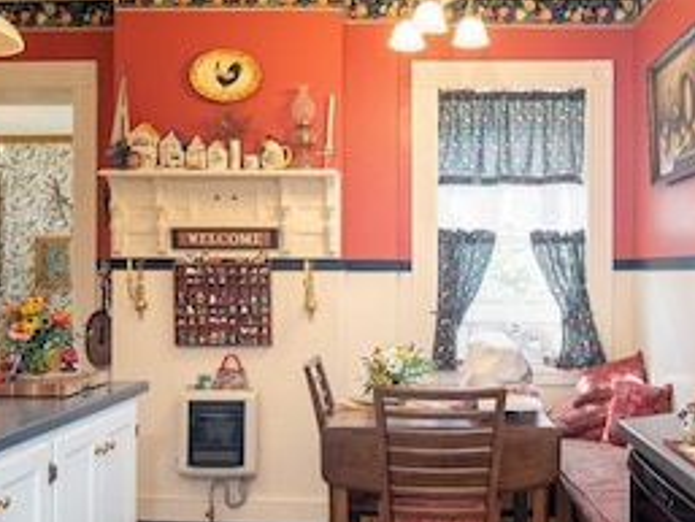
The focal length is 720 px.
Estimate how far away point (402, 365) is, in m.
3.076
